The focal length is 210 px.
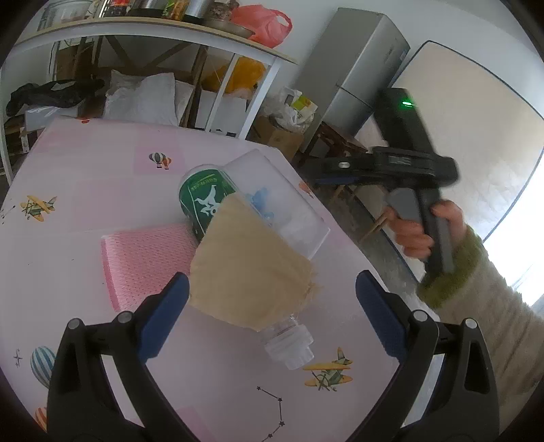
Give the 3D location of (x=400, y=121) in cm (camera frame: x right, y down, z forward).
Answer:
(12.4, -9.4, 16.1)

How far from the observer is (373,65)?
1285mm

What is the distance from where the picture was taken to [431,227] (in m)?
0.17

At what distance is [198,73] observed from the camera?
1.01 metres

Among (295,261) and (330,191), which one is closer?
(295,261)

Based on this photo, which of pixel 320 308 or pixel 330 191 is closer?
pixel 320 308

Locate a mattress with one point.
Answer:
(476,142)

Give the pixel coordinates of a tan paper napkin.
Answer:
(248, 272)

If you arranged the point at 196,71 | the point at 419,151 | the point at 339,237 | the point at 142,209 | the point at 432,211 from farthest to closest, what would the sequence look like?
1. the point at 196,71
2. the point at 339,237
3. the point at 142,209
4. the point at 432,211
5. the point at 419,151

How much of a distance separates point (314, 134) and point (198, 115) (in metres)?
0.89

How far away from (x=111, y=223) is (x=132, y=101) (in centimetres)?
92.7

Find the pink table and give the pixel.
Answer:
[84, 177]

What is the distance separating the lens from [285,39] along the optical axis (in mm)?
1434

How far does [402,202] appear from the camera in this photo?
0.18 metres

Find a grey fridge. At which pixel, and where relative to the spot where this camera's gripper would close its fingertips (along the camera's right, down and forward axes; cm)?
(353,68), offset (64.5, -123.4, 114.7)

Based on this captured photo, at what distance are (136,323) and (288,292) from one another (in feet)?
0.36

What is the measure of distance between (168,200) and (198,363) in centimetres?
20.6

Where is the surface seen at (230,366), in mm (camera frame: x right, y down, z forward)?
(-39, 135, 150)

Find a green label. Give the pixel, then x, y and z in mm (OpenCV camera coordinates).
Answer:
(204, 204), at (-70, -13, 203)

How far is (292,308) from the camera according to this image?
0.15 metres

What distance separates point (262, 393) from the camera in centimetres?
13.9

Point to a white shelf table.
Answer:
[163, 30]

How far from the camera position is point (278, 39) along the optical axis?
25.60 inches
